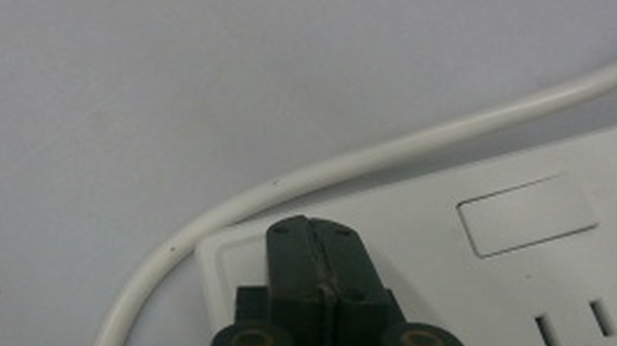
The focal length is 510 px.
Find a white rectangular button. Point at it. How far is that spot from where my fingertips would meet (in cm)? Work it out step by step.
Where the fingertips would meet: at (303, 260), depth ≈ 11.2 cm
White rectangular button: at (541, 211), depth ≈ 11.9 cm
Ahead = object depth − fingertip depth = 11.9 − 11.2 = 0.7 cm
Right of the fingertips ≈ 5.7 cm
Down from the fingertips ≈ -1.1 cm
Distance = √(ahead² + right² + down²) = √(0.7² + 5.7² + (-1.1)²) = 5.8 cm
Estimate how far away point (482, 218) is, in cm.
12.0
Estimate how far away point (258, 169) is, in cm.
15.5
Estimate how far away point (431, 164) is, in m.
0.15
